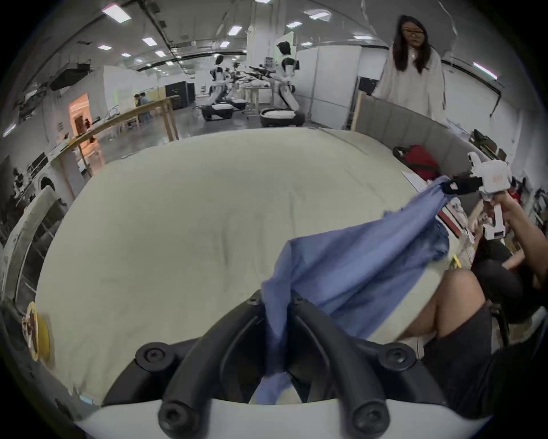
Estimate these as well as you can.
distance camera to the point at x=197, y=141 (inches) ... 29.6
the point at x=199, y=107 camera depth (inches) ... 107.6
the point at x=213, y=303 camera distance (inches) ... 8.5
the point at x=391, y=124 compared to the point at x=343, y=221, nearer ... point at x=343, y=221
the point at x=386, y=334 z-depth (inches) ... 7.3
